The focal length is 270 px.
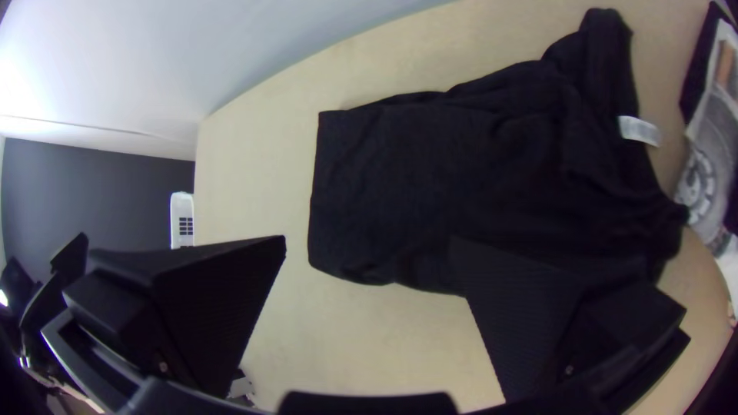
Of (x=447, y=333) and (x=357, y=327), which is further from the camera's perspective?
(x=357, y=327)

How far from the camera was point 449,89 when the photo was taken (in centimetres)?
22.6

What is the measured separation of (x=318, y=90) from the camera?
1.090 feet

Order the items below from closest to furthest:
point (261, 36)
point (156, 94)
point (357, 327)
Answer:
1. point (357, 327)
2. point (261, 36)
3. point (156, 94)

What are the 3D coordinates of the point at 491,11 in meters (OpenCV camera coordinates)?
(0.118, -0.160, 0.199)

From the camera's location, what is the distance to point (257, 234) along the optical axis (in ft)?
1.31

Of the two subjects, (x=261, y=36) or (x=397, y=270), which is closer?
(x=397, y=270)

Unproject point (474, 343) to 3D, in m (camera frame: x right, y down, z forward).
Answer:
(0.095, 0.152, 0.190)

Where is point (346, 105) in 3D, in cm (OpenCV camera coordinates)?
(-2.7, -8.2, 30.0)

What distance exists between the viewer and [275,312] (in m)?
0.37

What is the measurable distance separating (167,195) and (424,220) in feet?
5.52

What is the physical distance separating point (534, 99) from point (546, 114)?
0.046 ft

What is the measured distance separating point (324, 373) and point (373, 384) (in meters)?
0.09

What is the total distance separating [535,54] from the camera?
0.577ft

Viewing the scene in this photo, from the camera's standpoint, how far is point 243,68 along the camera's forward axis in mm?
419

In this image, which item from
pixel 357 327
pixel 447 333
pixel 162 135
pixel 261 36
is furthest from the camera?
pixel 162 135

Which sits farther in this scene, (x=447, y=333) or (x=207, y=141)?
(x=207, y=141)

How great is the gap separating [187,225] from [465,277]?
1197 mm

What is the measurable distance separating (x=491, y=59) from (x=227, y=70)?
44.8cm

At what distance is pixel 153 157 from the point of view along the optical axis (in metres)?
1.20

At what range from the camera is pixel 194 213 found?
64.5 cm

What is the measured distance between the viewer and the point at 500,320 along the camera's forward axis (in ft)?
0.22

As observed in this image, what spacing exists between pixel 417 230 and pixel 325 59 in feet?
0.84
